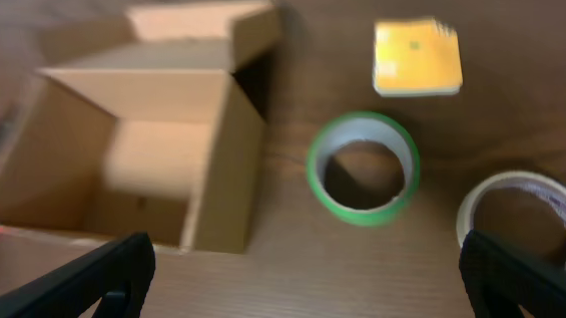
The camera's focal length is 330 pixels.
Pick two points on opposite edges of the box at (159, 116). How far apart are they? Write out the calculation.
Physical span ≈ 21.1 cm
Edge pixels: (27, 95), (261, 133)
Span in the image = √((261 − 27)² + (133 − 95)²) = 237 px
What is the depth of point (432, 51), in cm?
31.7
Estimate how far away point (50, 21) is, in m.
0.467
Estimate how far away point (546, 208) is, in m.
0.265
